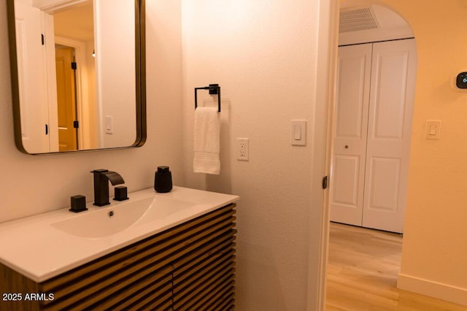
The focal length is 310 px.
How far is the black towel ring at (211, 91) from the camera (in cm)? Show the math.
Endpoints: (218, 83), (218, 112)
Real size: about 16.0 cm
Size in the image = 112 - 83 = 29 px
Distance = focal length * real size / size in the image = 310 * 16.0 / 29 = 171.0 cm
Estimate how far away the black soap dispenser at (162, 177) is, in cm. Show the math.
Endpoints: (163, 165), (163, 193)
Real size: about 14.3 cm
Size in the image = 193 - 165 = 28 px
Distance = focal length * real size / size in the image = 310 * 14.3 / 28 = 158.3 cm
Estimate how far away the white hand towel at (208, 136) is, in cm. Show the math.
Endpoints: (206, 106), (206, 173)
Real size: about 37.3 cm
Size in the image = 173 - 106 = 67 px
Distance = focal length * real size / size in the image = 310 * 37.3 / 67 = 172.6 cm
